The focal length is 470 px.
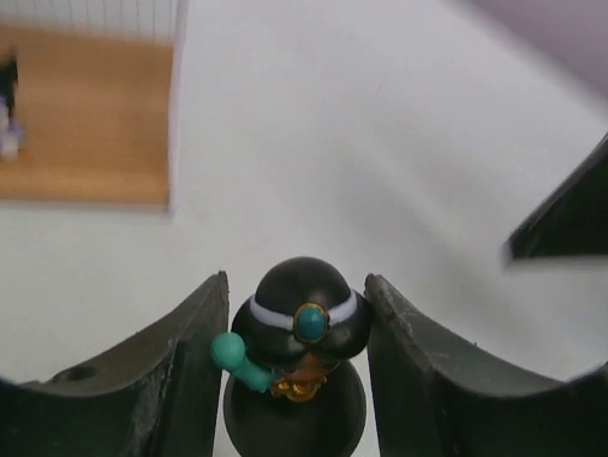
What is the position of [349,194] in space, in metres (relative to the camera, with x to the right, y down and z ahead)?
(0.034, -0.026, 0.352)

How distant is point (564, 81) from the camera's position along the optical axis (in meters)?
0.56

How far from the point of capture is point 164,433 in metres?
0.07

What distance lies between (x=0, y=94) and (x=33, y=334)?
0.14 meters

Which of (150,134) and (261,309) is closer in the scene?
(261,309)

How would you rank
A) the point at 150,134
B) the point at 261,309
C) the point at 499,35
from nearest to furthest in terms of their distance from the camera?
the point at 261,309
the point at 150,134
the point at 499,35

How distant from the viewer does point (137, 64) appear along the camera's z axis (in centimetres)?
37.2

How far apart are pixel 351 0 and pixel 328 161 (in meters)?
0.30

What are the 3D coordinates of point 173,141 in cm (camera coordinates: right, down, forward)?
(-9.0, -6.0, 32.3)

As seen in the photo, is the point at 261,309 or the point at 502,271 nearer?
the point at 261,309

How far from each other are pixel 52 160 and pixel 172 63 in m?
0.13

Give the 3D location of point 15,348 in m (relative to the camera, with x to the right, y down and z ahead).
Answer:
(-0.142, 0.059, 0.228)

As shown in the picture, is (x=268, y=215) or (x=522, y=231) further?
(x=268, y=215)

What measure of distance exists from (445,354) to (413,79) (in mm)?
444

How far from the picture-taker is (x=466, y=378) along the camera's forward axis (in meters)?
0.07

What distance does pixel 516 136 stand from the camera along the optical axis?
45.7 cm

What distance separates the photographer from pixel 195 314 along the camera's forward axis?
0.348 ft

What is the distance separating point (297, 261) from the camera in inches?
4.86

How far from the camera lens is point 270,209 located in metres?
0.32

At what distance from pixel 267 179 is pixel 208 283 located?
21.5 centimetres

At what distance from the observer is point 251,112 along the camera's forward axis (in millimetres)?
386

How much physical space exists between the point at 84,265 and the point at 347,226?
0.17m

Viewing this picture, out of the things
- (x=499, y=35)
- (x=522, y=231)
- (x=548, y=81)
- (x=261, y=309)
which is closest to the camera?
(x=261, y=309)
